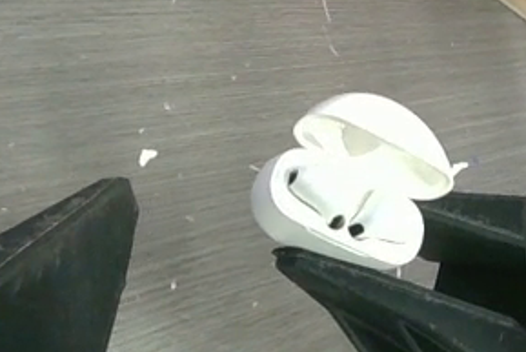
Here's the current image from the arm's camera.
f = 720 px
Width of the charging case please. In cm, please. No need to be exact. Spell it out.
Answer:
Four centimetres
Could you estimate how far the charging case is from the camera (cm)? No need to be exact. Spell it out.
Answer:
Nineteen centimetres
